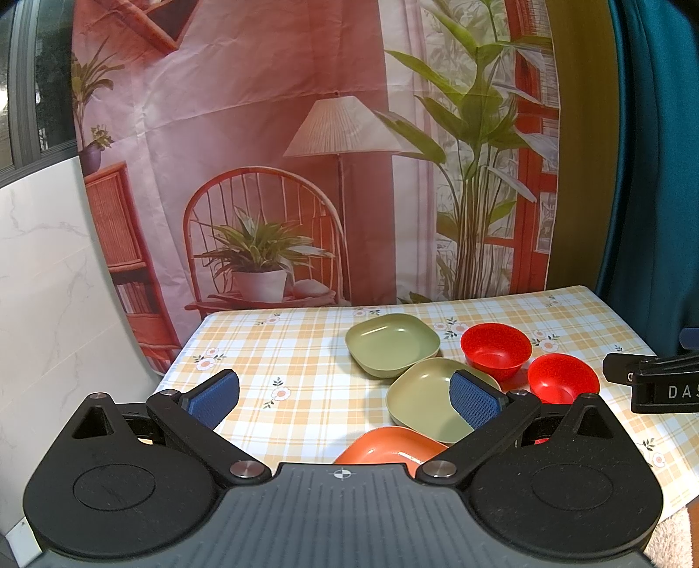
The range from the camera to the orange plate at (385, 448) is 15 inches.
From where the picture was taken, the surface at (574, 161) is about 24 inches away.
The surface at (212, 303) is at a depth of 34 inches.
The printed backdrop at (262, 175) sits 27 inches from the camera.
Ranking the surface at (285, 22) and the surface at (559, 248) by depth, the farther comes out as the surface at (559, 248).
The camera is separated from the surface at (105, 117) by 24 inches.
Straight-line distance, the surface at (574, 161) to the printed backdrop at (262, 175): 30 inches.
